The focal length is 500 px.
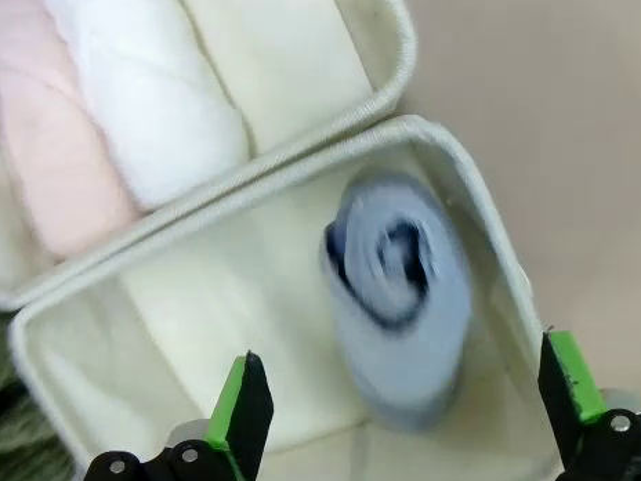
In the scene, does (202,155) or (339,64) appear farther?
(339,64)

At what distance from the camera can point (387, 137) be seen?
20.8 centimetres

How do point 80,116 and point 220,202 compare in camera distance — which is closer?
point 220,202

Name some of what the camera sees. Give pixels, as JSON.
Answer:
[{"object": "lavender-blue cone", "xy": [401, 293]}]

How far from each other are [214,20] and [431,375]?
0.272 meters

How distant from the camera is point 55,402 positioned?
28.0 centimetres

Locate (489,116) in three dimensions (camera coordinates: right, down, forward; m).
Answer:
(0.117, -0.085, 0.326)

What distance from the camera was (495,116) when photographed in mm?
326

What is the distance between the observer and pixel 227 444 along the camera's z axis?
4.23 inches

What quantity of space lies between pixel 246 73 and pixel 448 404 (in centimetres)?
27.8

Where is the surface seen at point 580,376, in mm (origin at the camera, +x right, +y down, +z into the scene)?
(64, 34, 109)

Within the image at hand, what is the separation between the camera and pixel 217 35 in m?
0.327

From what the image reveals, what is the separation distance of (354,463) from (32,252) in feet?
0.878

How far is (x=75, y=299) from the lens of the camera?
324mm

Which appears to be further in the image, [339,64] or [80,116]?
[339,64]

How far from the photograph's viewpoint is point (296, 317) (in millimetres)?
376

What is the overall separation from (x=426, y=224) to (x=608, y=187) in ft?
0.684

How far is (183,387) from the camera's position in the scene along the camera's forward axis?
39.9 centimetres
